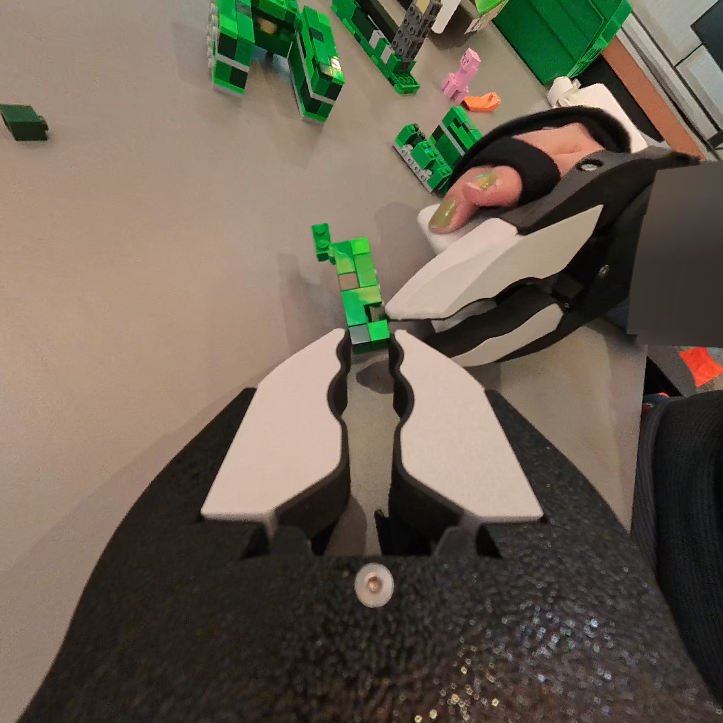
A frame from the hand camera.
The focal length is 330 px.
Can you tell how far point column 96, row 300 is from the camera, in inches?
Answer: It's 4.7 inches away.
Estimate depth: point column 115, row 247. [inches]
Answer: Its depth is about 5.1 inches.
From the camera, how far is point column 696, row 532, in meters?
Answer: Roughly 0.244 meters.
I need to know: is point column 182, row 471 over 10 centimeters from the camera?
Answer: no
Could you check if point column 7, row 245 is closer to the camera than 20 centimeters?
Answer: yes
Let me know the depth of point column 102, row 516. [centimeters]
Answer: The depth is 10.1 centimeters.
